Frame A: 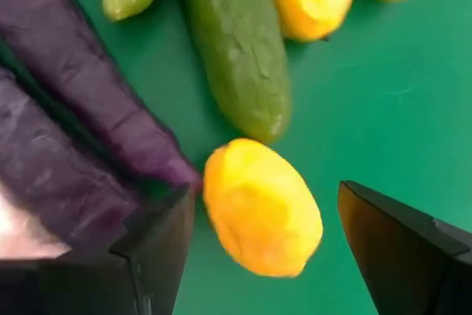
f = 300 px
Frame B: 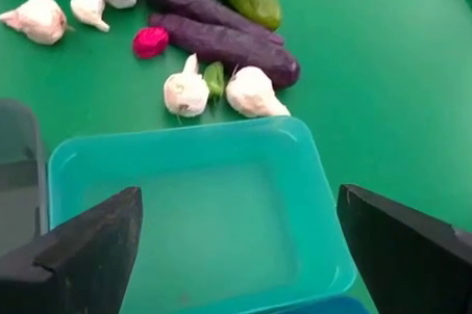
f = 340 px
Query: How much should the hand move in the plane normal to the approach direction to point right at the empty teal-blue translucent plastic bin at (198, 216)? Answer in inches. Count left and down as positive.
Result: +0.7, +3.9
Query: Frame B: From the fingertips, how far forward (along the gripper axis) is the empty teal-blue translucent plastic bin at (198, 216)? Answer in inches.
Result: 5.8
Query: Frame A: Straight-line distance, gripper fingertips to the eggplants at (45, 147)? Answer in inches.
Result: 3.6
